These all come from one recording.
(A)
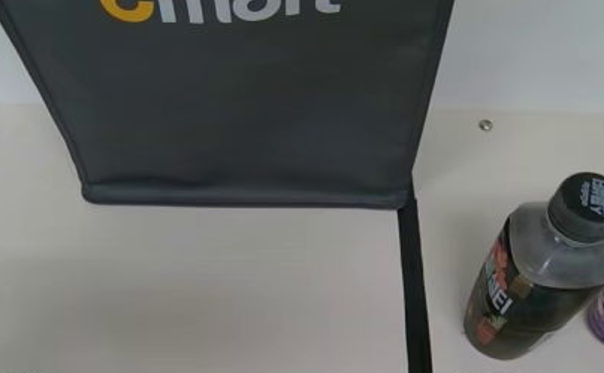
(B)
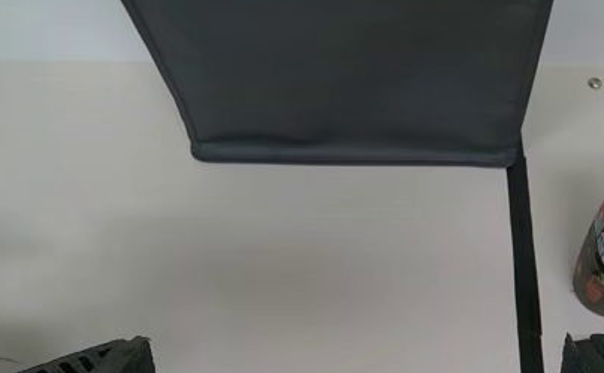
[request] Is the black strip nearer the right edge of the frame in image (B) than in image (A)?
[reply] yes
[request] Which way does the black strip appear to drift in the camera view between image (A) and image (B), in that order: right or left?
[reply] right
